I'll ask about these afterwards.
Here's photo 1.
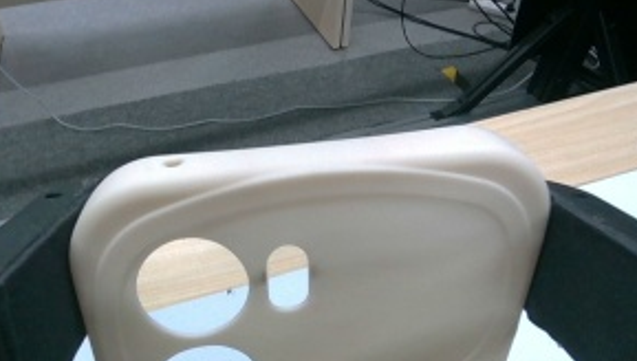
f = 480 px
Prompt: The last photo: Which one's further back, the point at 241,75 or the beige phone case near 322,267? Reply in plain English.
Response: Measured from the camera, the farther of the point at 241,75 and the beige phone case near 322,267 is the point at 241,75.

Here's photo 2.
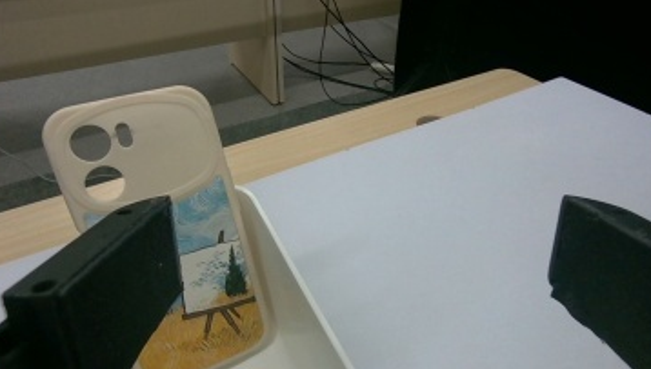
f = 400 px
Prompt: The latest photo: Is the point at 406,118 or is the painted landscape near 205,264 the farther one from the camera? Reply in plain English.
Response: As for the point at 406,118 and the painted landscape near 205,264, the farther away is the point at 406,118.

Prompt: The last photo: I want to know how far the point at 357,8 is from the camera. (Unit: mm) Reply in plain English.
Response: Relative to the camera, the point at 357,8 sits at a depth of 1761 millimetres.

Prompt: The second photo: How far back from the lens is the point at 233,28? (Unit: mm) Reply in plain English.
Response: In camera coordinates, the point at 233,28 has a depth of 1573 millimetres.

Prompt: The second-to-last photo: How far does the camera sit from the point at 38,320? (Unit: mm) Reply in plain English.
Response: The distance between the lens and the point at 38,320 is 67 millimetres.

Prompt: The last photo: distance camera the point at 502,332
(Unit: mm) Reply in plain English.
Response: Along the camera's viewing axis, the point at 502,332 is 278 millimetres out.

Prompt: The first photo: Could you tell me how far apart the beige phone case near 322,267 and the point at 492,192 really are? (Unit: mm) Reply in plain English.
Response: In the real scene, the beige phone case near 322,267 and the point at 492,192 are separated by 32 millimetres, point to point.

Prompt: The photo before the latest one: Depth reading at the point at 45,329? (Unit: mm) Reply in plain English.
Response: The distance between the lens and the point at 45,329 is 69 millimetres.

